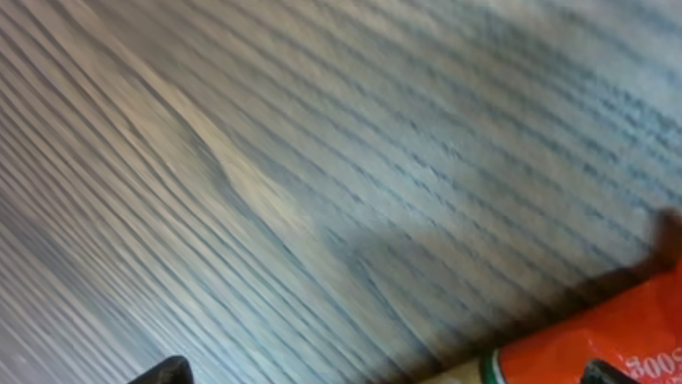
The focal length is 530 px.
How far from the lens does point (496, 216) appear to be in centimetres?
15.0

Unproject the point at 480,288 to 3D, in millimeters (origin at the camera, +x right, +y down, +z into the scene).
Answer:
(41, 28, 153)

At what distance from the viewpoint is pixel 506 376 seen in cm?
13.7

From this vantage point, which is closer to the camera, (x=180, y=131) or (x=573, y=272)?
(x=573, y=272)

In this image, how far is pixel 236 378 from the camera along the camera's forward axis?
0.179 m

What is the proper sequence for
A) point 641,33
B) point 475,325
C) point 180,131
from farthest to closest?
point 180,131
point 475,325
point 641,33

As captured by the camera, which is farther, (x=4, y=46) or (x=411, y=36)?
(x=4, y=46)

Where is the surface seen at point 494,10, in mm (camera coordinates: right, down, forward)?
(43, -51, 145)

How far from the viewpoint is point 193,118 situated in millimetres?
174

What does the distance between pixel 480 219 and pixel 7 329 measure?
6.97 inches

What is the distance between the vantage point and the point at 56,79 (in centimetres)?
18.7

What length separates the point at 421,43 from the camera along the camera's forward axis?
5.95 inches

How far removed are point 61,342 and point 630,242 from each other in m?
0.194

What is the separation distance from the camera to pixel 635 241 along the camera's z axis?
0.458 feet

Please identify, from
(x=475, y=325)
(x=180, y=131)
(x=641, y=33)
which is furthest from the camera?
(x=180, y=131)

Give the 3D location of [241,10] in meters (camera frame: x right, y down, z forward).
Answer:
(-0.030, -0.056, 0.166)

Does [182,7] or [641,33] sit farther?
[182,7]

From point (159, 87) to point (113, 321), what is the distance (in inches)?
3.26

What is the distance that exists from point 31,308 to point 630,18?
218 millimetres

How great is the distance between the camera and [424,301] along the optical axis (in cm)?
15.8

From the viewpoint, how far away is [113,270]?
0.189 metres

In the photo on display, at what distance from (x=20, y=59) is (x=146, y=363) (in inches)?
4.47
